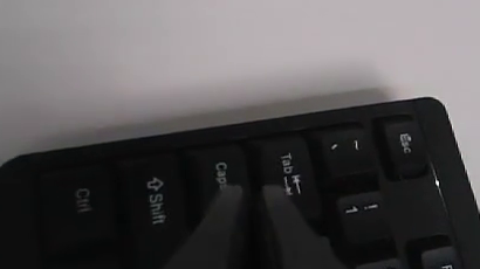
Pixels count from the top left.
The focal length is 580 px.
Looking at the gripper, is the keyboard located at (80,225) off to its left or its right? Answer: left
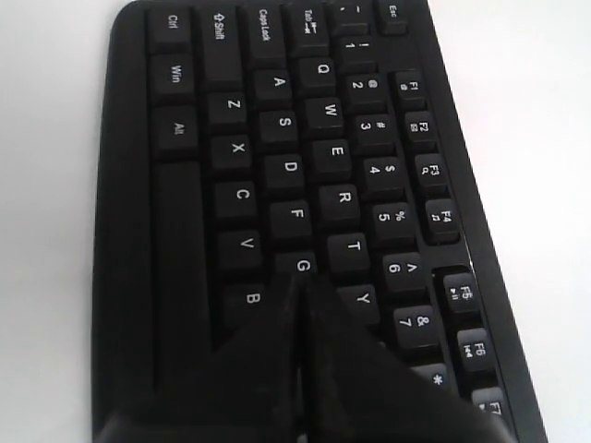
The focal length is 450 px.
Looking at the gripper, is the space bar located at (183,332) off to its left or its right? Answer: left
